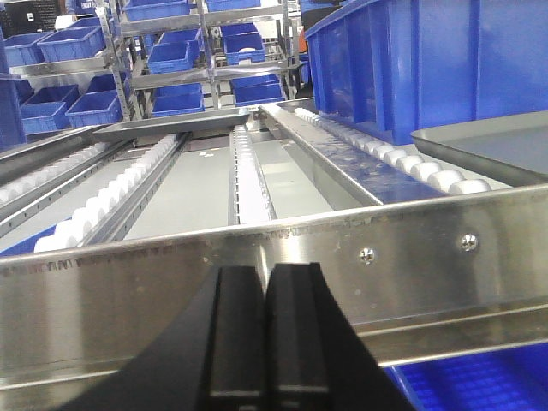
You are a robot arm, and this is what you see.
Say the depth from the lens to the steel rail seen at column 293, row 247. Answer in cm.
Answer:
about 22.3cm
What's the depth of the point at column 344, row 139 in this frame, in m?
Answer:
about 0.637m
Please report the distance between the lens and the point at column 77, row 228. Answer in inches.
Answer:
about 13.1in
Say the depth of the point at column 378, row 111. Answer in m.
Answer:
about 0.501m
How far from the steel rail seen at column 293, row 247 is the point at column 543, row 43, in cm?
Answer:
about 41.7cm
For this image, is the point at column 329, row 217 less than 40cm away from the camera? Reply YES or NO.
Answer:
YES
